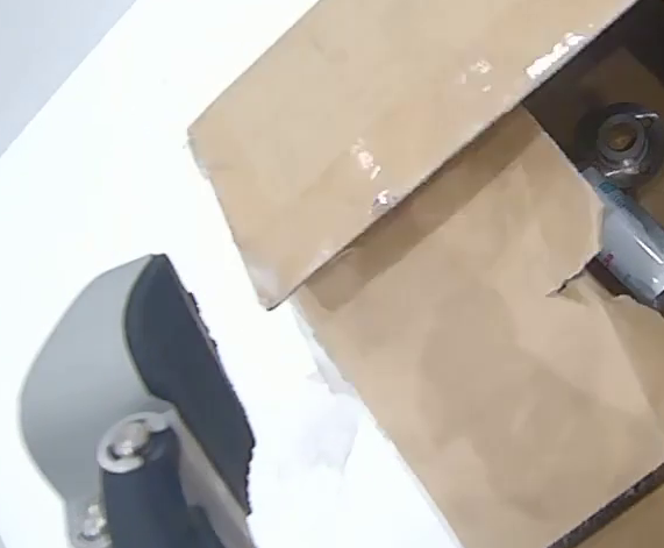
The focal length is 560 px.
**Guess how far pixel x=409, y=104 is from the lens. I need it in m.**
roughly 0.210 metres

**Estimate how far from the lens pixel x=498, y=45 is. I need it in m.**
roughly 0.193 metres

**Which one is closer to the lens, pixel x=300, y=148 or pixel x=528, y=152, in this image?**
pixel x=528, y=152

**Give me the depth of pixel x=536, y=327. I need it in m.**
roughly 0.183 metres

**What is the depth value of pixel x=485, y=344 (m)?**
roughly 0.191 metres

**What is the depth value of pixel x=6, y=114 (m)?**
roughly 1.590 metres

**Please compute the straight-line distance between pixel x=409, y=104 and pixel x=300, y=148. I need it in m.**
roughly 0.051 metres

